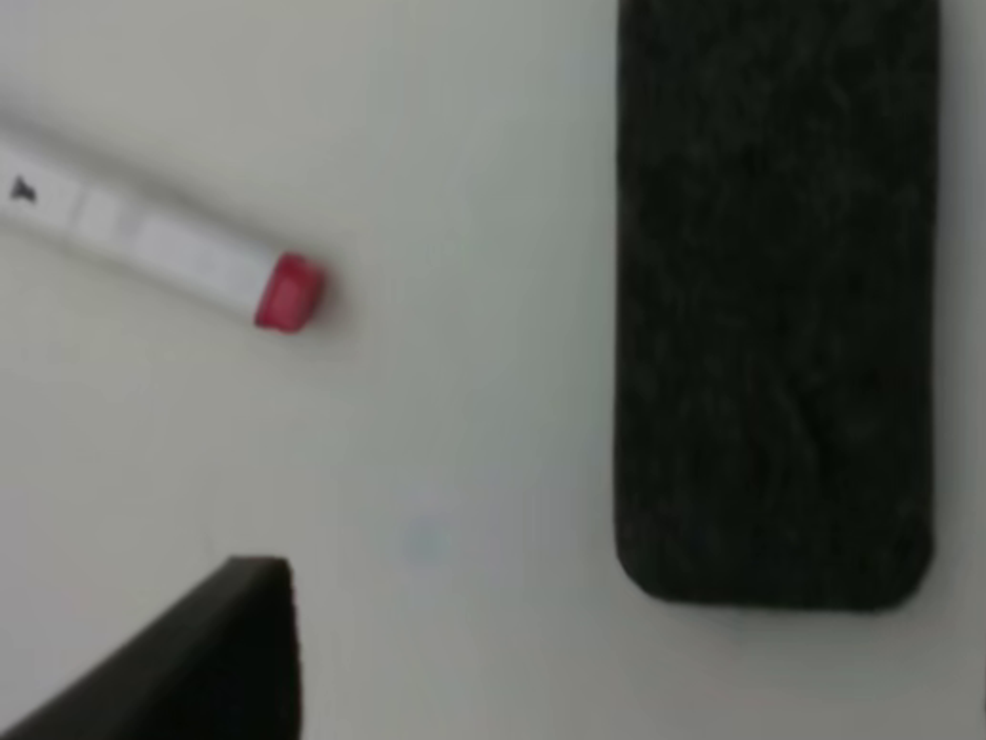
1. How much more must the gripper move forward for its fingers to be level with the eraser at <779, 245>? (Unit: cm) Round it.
7 centimeters
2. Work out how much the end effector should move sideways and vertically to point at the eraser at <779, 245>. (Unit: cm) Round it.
2 centimeters to the right and 2 centimeters up
